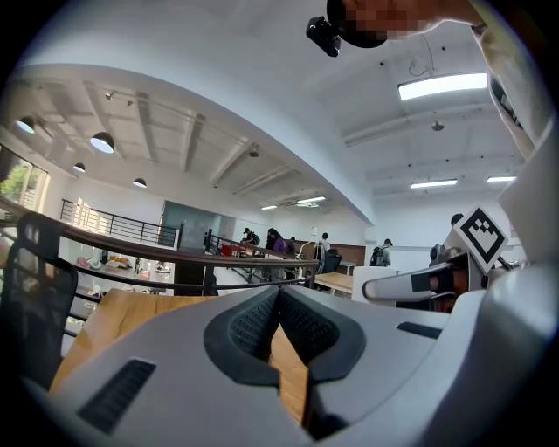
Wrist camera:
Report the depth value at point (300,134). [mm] 1675 mm
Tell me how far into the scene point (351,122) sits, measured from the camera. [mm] 2346 mm
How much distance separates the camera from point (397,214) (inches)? 158.1 in
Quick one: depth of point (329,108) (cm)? 214.7 cm
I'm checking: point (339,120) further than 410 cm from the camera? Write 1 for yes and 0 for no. 0
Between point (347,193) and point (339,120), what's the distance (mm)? 1691 mm
